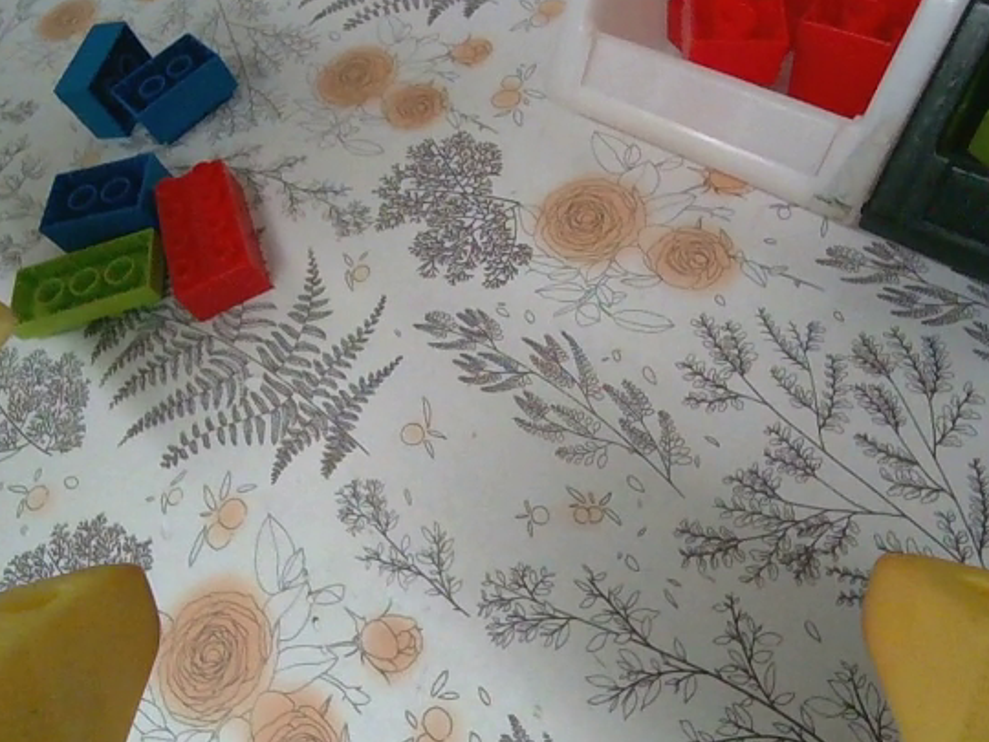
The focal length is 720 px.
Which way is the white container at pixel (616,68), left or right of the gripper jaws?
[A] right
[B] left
[A] right
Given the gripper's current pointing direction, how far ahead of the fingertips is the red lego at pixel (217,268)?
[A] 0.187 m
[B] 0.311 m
[A] 0.187 m
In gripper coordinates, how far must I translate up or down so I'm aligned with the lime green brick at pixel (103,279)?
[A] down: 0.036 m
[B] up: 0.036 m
[A] down: 0.036 m
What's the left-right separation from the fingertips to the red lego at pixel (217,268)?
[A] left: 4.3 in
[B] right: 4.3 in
[A] left: 4.3 in
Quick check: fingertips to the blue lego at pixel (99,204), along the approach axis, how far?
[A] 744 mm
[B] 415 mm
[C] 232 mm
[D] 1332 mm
[C] 232 mm
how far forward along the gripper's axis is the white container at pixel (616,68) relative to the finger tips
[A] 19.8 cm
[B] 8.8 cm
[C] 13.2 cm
[A] 19.8 cm
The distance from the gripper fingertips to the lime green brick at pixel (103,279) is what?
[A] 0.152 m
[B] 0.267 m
[B] 0.267 m
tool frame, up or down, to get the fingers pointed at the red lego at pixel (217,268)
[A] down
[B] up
[A] down
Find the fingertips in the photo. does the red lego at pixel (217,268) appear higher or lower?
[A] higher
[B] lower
[A] higher
